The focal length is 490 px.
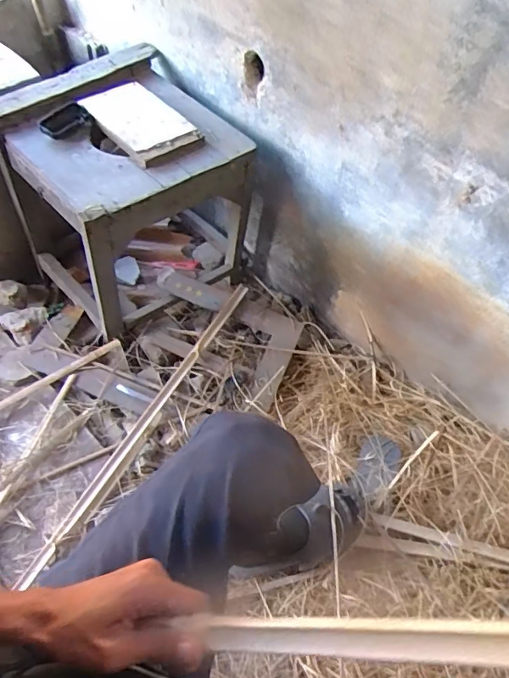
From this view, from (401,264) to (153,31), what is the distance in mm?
821

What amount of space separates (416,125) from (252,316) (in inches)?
22.44

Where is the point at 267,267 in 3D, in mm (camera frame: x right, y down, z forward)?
(35, -196, 1362)

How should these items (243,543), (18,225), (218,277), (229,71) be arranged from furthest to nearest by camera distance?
(218,277) > (18,225) > (229,71) > (243,543)

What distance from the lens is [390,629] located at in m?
0.275

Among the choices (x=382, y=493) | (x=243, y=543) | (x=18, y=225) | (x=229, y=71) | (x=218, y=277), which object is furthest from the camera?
(x=218, y=277)

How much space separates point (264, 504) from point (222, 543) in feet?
0.195

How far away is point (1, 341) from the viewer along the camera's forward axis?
3.868 ft

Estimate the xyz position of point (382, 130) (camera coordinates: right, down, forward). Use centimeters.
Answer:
(22.7, -37.2, 89.9)

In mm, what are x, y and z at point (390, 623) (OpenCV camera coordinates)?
(78, 164, 277)

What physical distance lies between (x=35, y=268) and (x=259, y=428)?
3.285 feet

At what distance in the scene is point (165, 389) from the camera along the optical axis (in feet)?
3.587

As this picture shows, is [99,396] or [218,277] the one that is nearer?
[99,396]

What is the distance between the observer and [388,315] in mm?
1250

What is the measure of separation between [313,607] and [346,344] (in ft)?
2.097

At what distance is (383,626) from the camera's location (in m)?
0.278

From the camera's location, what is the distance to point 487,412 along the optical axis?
1087 millimetres

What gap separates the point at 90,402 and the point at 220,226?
63.2 cm

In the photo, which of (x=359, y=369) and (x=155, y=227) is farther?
(x=155, y=227)

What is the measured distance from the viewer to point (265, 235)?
4.407 feet

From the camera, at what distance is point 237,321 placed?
123.9cm

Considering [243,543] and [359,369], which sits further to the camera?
[359,369]

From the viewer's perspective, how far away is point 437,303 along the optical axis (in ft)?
3.506
